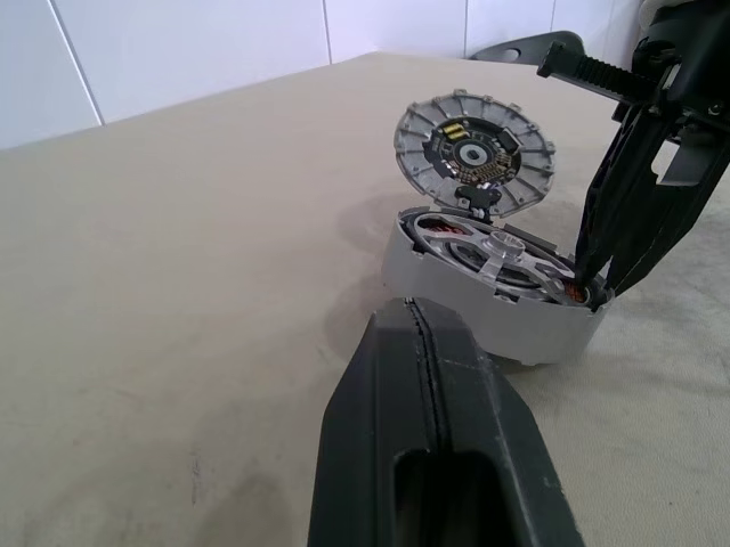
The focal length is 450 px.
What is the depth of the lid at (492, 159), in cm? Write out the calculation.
Real span ≈ 7.8 cm
Edge pixels: (396, 129), (551, 178)
Span in the image = √((551 − 396)² + (178 − 129)²) = 163 px
Distance from the camera = focal length × real span ÷ span in the image = 450 × 7.8 ÷ 163 = 21.5 cm
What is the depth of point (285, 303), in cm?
23.0
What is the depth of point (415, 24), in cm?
87.4
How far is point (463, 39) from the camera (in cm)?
95.8
